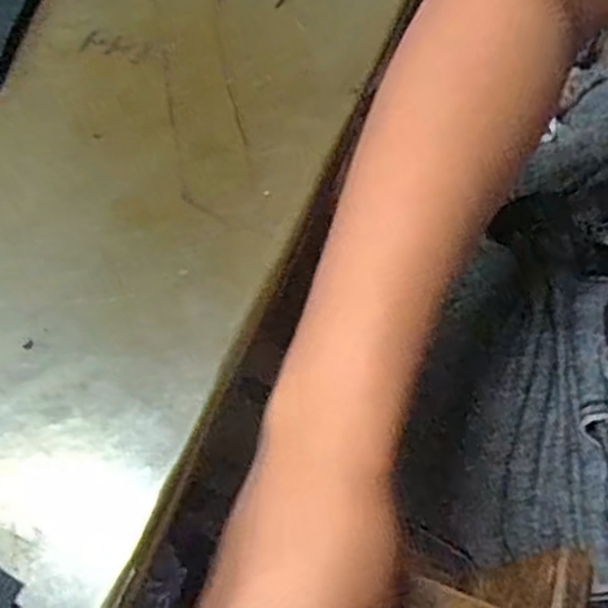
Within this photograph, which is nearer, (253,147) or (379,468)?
(379,468)

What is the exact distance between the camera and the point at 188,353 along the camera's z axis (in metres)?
0.265

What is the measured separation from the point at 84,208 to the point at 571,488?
0.275 metres

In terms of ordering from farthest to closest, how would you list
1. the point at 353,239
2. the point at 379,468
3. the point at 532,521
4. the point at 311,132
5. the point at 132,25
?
the point at 532,521, the point at 132,25, the point at 311,132, the point at 353,239, the point at 379,468

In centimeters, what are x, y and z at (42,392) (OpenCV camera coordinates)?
(-9.1, 3.1, 25.5)

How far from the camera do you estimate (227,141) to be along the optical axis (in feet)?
1.021

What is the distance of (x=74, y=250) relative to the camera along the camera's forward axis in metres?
0.283

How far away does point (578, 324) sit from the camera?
0.405 metres

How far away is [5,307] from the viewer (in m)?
0.270

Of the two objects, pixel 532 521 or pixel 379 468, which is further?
pixel 532 521

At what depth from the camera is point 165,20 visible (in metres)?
0.350

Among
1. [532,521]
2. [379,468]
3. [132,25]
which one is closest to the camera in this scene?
[379,468]

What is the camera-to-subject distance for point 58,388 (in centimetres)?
25.7

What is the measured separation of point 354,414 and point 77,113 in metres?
0.180

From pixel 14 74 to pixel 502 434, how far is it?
305 millimetres

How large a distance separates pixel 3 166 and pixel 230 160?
0.316 feet

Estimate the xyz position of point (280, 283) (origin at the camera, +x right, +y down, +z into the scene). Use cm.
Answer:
(-0.9, -0.8, 28.3)

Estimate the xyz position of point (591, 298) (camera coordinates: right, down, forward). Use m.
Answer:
(0.158, -0.003, 0.410)

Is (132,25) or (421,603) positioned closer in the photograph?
(421,603)

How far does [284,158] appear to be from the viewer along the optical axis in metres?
0.307

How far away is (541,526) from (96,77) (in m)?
0.313

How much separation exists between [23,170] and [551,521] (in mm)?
307

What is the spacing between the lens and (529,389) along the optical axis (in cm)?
39.8
